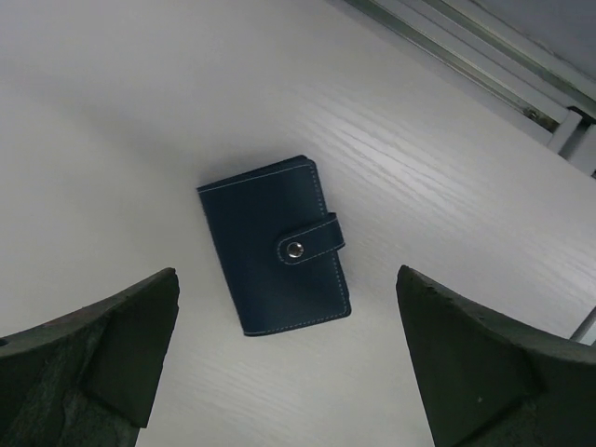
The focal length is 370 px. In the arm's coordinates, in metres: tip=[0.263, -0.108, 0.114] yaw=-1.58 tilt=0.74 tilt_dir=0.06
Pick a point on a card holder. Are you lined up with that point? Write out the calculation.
Card holder: at (274, 244)
Where the gripper would land if lowered straight down: (298, 243)
Error right in the picture: about -0.016 m
Error up in the picture: about -0.002 m
Picture right, in the arm's axes = (cos(yaw), sin(yaw)) = (cos(-1.58), sin(-1.58)) = (-0.009, -1.000)
Picture up, in the arm's axes = (-sin(yaw), cos(yaw)) = (1.000, -0.009)
Move = error right * picture right + error up * picture up = -0.016 * (-0.009, -1.000) + (-0.002) * (1.000, -0.009) = (-0.002, 0.016) m
Goal = tip + move = (0.263, -0.108) + (-0.002, 0.016) = (0.261, -0.092) m
Distance to move = sqrt((-0.002)^2 + 0.016^2) = 0.016 m
Lined up (within 0.02 m)? 0.016 < 0.02, so yes
